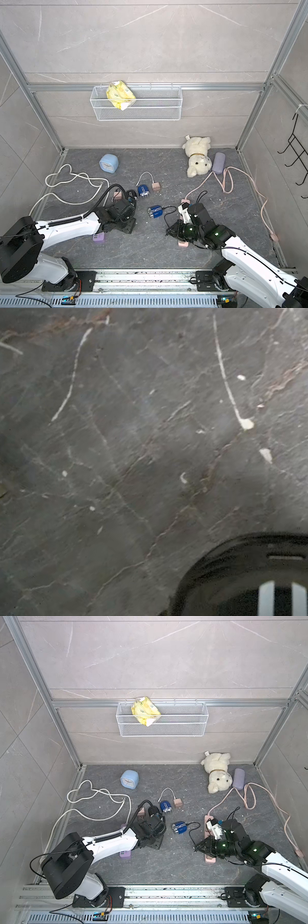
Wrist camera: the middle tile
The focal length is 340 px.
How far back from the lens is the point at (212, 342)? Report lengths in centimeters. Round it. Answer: 11
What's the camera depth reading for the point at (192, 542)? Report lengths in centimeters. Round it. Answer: 12
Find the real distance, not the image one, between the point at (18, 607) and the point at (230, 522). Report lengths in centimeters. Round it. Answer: 8
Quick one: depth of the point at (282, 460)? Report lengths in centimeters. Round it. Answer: 11
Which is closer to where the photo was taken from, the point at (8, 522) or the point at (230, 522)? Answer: point at (230, 522)
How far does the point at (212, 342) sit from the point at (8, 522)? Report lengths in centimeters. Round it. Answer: 9
